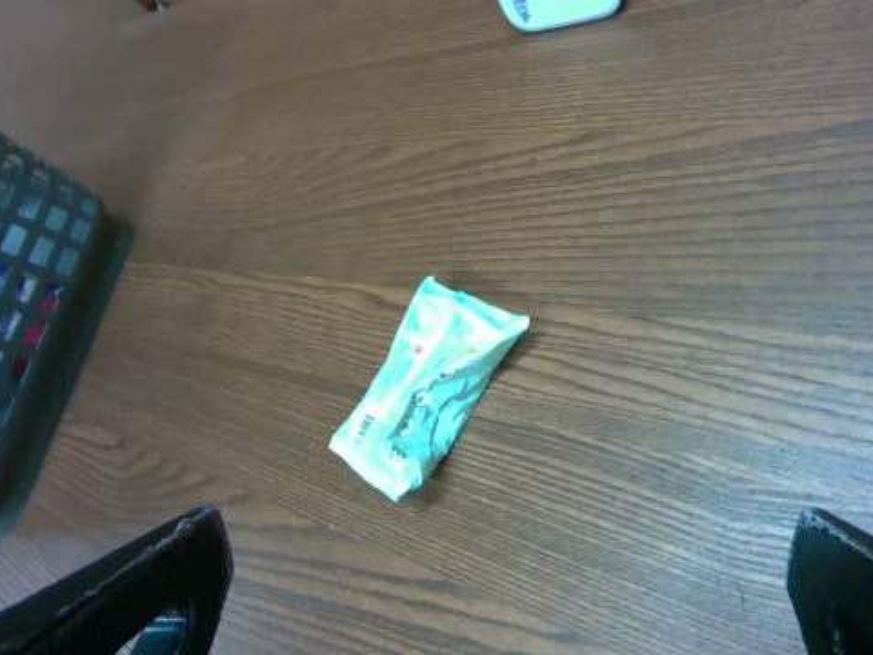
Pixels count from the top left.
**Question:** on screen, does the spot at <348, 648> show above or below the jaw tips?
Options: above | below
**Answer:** below

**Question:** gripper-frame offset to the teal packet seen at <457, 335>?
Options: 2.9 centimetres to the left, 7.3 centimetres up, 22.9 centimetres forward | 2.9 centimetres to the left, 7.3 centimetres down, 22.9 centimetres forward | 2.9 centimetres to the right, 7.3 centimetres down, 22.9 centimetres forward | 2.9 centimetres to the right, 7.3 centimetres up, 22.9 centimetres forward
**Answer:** 2.9 centimetres to the left, 7.3 centimetres down, 22.9 centimetres forward

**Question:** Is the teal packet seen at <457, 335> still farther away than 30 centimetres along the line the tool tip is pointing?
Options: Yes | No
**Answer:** No

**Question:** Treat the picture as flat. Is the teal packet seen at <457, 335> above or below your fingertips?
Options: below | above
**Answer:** above

